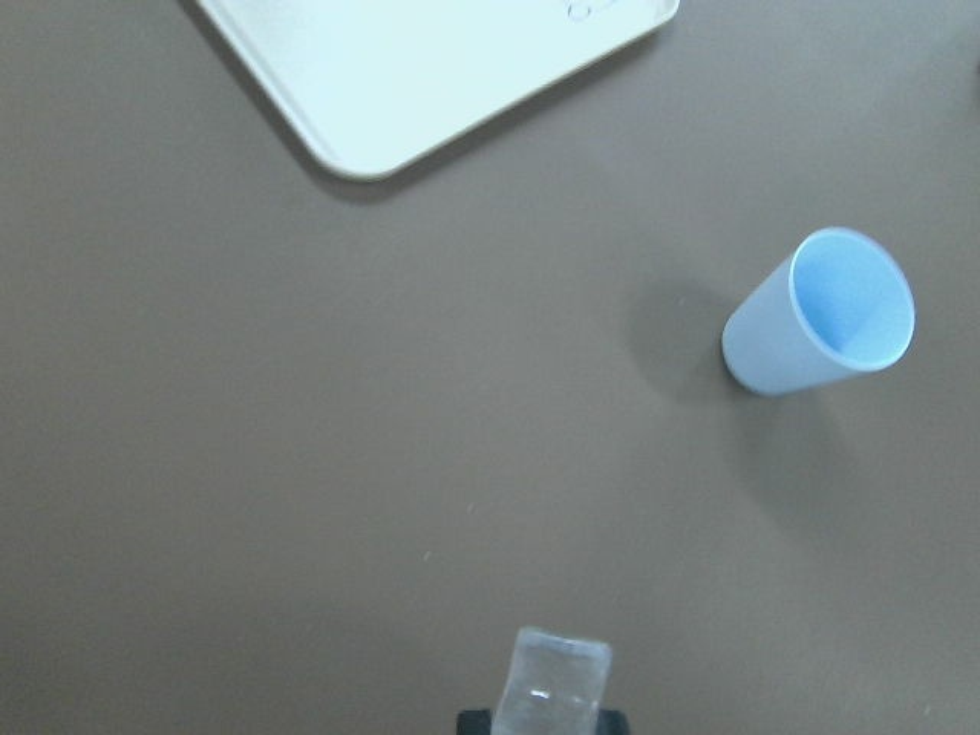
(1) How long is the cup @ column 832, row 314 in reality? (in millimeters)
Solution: 102 mm.
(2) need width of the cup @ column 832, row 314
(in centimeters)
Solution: 7.2 cm.
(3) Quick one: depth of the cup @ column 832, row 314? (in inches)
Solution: 16.7 in.
